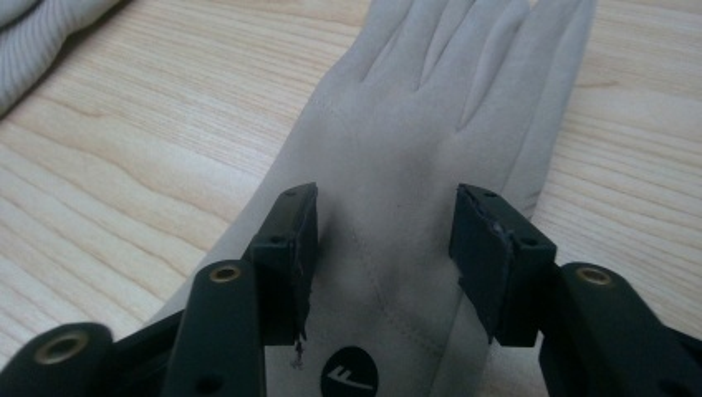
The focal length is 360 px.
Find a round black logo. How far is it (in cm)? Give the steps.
Location: (350, 373)
Edges: (323, 372), (376, 372)
Apparent size = 376 - 323 = 53 px
Actual size ≈ 1.3 cm
Distance = focal length * actual size / apparent size = 360 * 1.3 / 53 = 8.8 cm
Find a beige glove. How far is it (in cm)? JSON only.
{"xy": [37, 25], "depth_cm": 15.7}
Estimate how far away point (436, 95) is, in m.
0.124
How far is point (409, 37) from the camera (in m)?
0.147
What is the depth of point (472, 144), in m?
0.112
